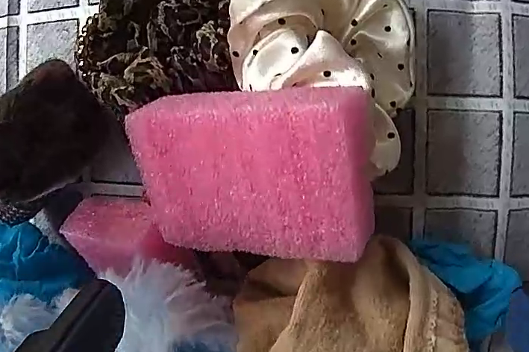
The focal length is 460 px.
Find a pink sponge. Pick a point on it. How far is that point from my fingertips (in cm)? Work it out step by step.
Where the fingertips would meet: at (316, 278), depth: about 12.9 cm
Pink sponge: at (239, 171), depth: about 12.5 cm
Ahead = object depth - fingertip depth = 12.5 - 12.9 = -0.4 cm
Right of the fingertips: about -2.1 cm
Down from the fingertips: about -3.1 cm
Distance = sqrt(ahead^2 + right^2 + down^2) = sqrt((-0.4)^2 + (-2.1)^2 + (-3.1)^2) = 3.8 cm
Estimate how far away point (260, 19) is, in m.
0.144
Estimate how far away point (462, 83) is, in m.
0.188
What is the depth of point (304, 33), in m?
0.146
